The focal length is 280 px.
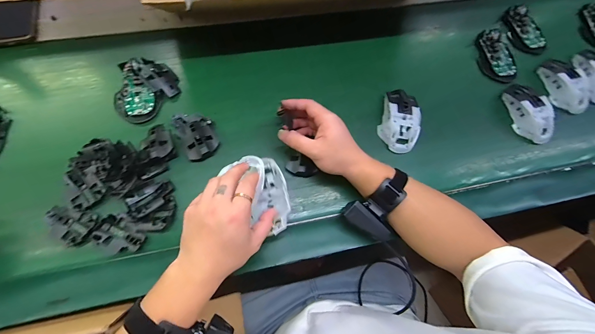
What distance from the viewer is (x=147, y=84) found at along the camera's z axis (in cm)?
45.8

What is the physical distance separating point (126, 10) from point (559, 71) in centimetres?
80.3

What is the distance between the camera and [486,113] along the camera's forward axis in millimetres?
550

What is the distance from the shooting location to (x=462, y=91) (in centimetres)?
58.2

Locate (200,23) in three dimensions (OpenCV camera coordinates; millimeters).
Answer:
(-181, -268, 520)

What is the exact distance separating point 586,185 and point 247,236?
591 mm

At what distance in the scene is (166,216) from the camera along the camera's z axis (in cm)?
40.1

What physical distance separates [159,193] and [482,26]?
0.727m

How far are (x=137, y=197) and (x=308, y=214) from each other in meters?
0.255

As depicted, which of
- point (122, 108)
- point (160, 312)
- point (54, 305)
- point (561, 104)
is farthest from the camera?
point (561, 104)

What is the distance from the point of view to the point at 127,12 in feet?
1.691

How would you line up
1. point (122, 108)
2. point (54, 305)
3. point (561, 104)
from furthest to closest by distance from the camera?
point (561, 104)
point (122, 108)
point (54, 305)

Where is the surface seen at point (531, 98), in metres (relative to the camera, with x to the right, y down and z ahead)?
(0.401, -0.117, 0.479)

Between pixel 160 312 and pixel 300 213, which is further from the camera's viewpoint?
pixel 300 213

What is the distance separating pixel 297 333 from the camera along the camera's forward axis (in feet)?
1.245

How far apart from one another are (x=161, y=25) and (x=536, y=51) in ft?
2.369

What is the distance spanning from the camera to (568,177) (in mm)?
489

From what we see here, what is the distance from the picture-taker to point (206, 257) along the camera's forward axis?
30.2cm

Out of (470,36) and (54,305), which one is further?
(470,36)

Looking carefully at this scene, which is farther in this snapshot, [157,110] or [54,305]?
[157,110]

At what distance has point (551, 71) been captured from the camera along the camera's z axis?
0.519 m

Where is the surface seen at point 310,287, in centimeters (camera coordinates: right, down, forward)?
(2.6, 24.7, 57.2)

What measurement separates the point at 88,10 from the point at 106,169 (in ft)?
1.061
